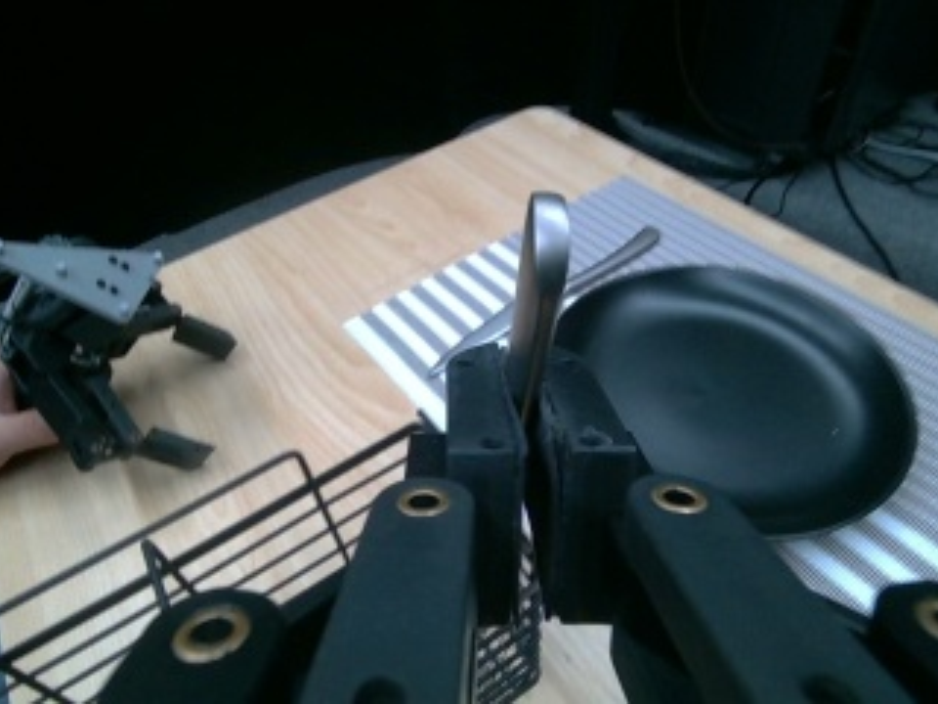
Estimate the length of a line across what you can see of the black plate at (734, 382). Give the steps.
Actual span ≈ 20.8 cm
Edge pixels: (592, 290), (900, 482)
Span in the image = √((900 - 592)² + (482 - 290)²) = 363 px
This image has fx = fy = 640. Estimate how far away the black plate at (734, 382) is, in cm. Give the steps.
Distance = focal length · actual span / span in the image = 640 · 20.8 / 363 = 36.7 cm
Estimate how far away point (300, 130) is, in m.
1.337
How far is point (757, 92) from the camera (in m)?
1.509
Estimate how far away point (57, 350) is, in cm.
34.9
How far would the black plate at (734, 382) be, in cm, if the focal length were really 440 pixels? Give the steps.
Distance = focal length · actual span / span in the image = 440 · 20.8 / 363 = 25.2 cm
